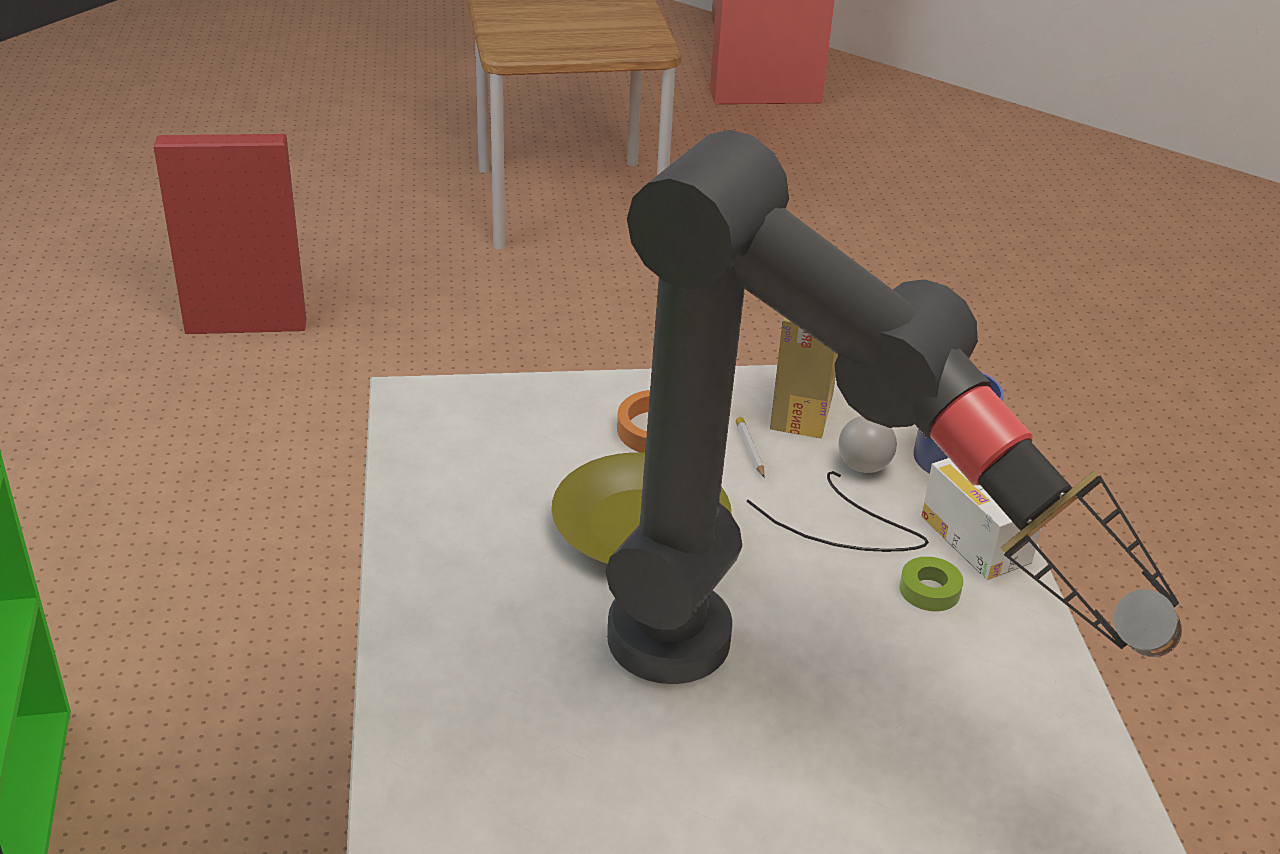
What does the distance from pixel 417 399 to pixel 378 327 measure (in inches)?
56.81

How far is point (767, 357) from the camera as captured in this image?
320.5 cm

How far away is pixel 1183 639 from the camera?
257.7cm

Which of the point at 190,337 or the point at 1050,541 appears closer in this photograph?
the point at 1050,541

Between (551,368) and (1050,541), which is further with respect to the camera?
(551,368)

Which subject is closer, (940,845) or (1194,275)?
(940,845)

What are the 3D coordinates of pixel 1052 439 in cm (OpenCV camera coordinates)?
(82.2, 2.5, 301.5)

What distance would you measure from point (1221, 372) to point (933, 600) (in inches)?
76.16

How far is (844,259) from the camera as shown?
1.259 meters

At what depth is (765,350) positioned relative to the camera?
3.225m

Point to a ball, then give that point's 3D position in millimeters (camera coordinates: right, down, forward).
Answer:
[866,445], at (256, 21, 1710)

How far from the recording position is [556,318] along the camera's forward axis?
329.1 cm

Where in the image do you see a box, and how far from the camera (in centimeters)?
(972,521), 160.9 centimeters

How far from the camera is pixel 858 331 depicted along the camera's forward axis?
50.01 inches

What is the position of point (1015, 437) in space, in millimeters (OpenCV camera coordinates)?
(312, 9, 1260)

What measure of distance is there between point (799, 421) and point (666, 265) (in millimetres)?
622

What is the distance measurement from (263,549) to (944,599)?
146.9 cm

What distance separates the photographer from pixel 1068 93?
164.04 inches

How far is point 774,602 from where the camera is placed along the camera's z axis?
5.166ft
